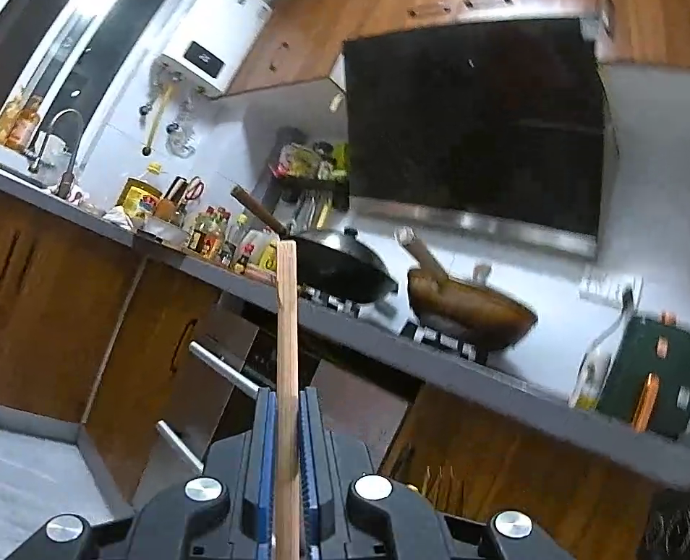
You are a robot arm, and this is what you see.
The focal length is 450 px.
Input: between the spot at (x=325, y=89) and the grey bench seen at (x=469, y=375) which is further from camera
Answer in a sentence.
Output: For the spot at (x=325, y=89) versus the grey bench seen at (x=469, y=375), the deeper object is the spot at (x=325, y=89).
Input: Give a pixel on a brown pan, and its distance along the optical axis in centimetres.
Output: (x=469, y=310), 86.6cm
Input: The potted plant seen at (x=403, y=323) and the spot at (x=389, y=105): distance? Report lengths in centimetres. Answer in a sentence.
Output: I can't spot any potted plant.
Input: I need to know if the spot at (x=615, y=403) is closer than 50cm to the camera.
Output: no
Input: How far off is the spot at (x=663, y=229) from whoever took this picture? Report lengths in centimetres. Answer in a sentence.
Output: The spot at (x=663, y=229) sits 96.1cm from the camera.
